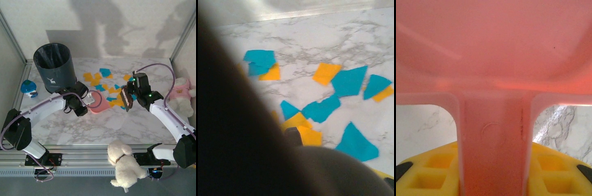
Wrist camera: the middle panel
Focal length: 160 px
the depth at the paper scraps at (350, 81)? Approximately 34.2 centimetres
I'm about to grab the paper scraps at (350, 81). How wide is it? Approximately 6.6 centimetres
